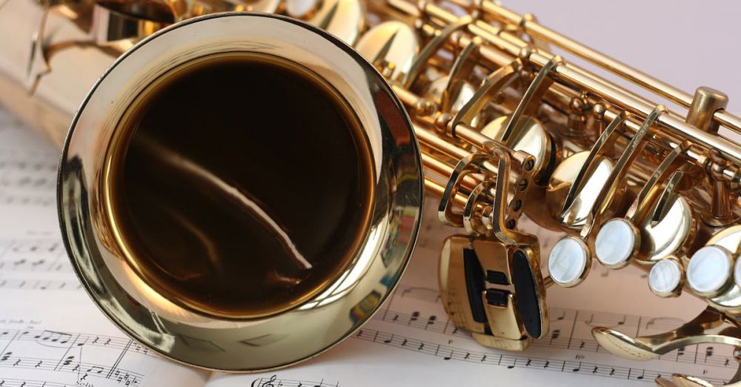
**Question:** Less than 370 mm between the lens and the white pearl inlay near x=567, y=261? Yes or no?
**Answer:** no

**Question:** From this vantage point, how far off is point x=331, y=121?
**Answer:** I'd estimate 534 mm.

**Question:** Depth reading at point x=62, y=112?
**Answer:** 608 mm from the camera.

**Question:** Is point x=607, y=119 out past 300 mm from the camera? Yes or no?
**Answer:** yes

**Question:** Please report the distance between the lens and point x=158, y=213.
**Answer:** Point x=158, y=213 sits about 546 mm away.

